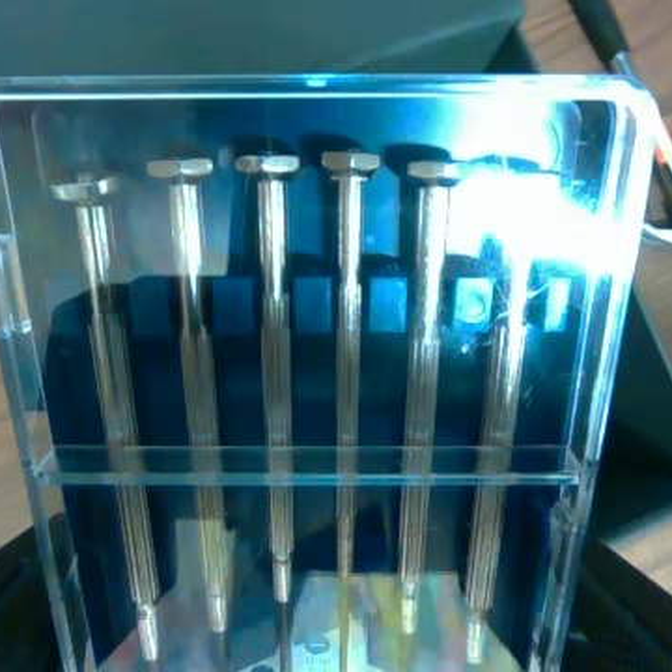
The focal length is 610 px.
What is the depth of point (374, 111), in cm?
6.4
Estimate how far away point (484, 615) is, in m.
0.087
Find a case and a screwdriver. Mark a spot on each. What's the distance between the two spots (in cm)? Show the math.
Case: pixel (307, 258), depth ≈ 7.0 cm
Screwdriver: pixel (83, 193), depth ≈ 6.6 cm
Offset in the image plane ≈ 2.5 cm
Depth offset = 7.0 − 6.6 = 0.4 cm
Total distance = √(offset in the image plane² + depth offset²) = √(2.5² + 0.4²) = 2.5 cm
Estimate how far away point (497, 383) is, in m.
0.074
